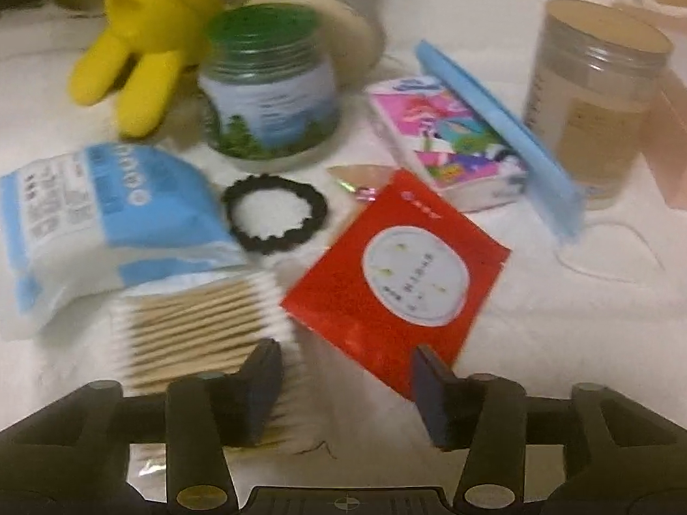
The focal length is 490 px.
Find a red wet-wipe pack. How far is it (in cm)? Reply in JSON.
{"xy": [399, 281], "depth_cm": 19.5}
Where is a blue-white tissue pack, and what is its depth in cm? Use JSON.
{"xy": [96, 225], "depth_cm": 17.3}
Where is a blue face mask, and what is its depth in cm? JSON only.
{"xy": [528, 153], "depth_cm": 22.7}
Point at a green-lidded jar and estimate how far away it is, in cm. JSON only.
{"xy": [269, 95], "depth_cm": 23.4}
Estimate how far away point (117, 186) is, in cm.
18.6
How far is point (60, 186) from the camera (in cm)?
17.9
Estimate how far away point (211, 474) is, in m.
0.066
